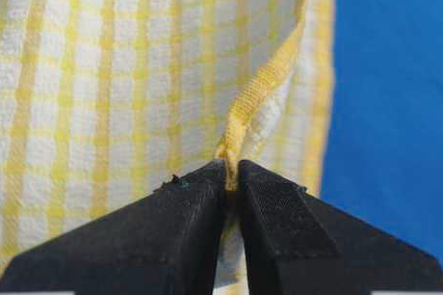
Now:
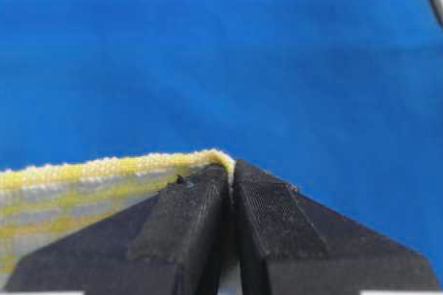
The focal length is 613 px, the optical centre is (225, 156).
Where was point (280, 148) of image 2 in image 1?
out of view
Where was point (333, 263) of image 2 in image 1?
on the gripper
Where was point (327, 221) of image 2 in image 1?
on the gripper
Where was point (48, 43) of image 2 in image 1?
out of view
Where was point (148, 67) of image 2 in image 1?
out of view
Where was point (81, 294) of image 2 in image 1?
on the gripper
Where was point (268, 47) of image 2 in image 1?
out of view
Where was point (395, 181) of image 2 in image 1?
out of view
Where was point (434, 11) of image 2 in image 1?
out of view
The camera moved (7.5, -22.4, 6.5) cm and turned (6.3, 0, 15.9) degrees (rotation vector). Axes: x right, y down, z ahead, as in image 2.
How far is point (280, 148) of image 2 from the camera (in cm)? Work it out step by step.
In image 1: out of view, so can't triangulate
Depth ≈ 34.7 cm
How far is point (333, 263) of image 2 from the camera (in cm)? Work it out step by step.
In image 1: it moves with the camera, so can't triangulate
Depth ≈ 8.0 cm
